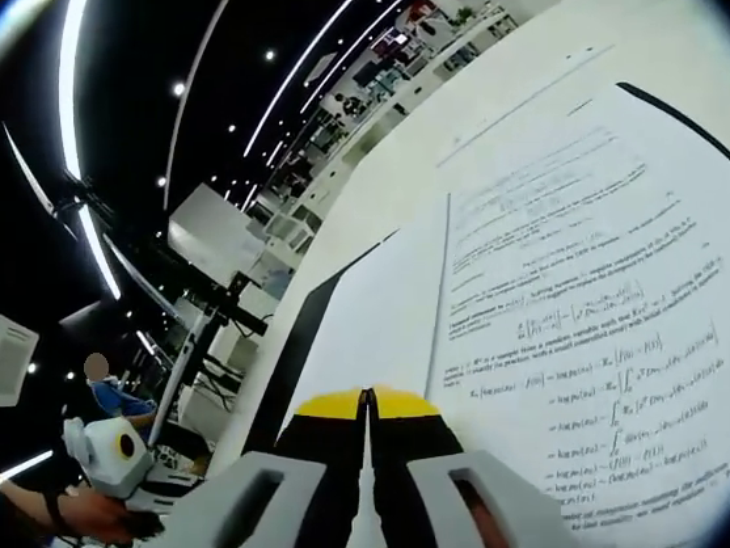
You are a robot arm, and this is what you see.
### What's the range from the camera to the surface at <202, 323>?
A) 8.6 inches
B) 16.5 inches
B

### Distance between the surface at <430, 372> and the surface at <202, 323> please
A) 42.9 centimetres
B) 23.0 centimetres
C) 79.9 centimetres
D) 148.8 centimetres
A

